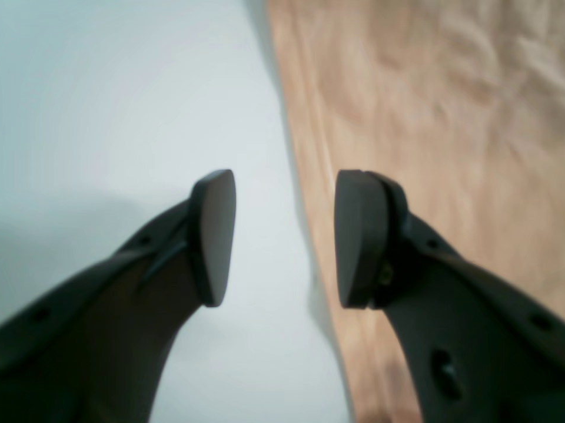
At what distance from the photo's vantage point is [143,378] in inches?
2.89

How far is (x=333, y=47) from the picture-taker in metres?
0.179

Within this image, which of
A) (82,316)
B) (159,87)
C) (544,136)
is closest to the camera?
(82,316)

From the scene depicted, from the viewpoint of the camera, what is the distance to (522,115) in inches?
6.05

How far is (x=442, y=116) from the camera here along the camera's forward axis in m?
0.163

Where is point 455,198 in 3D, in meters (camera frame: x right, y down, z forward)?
(0.088, -0.006, 0.160)

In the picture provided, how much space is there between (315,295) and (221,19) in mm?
177

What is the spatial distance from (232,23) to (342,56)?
74 millimetres

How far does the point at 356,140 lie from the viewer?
175mm

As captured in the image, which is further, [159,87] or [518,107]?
[159,87]

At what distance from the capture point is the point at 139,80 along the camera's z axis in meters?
0.218

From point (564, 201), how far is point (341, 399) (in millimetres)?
153

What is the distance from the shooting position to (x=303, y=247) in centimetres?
18.4

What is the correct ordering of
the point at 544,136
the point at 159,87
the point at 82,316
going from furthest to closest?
the point at 159,87 > the point at 544,136 > the point at 82,316

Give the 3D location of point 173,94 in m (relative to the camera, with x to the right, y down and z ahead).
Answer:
(-0.071, -0.076, 0.211)

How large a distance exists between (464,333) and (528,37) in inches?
6.56

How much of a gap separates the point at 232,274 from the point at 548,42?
207mm

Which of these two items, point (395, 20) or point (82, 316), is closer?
point (82, 316)

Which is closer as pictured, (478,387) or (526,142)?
(478,387)

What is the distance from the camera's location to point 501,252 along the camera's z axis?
15.4cm

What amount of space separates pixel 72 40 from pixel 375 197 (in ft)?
0.847

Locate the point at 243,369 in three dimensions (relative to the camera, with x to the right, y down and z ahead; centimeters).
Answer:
(-2.4, 9.8, 19.6)

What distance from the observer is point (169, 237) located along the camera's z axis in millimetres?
84
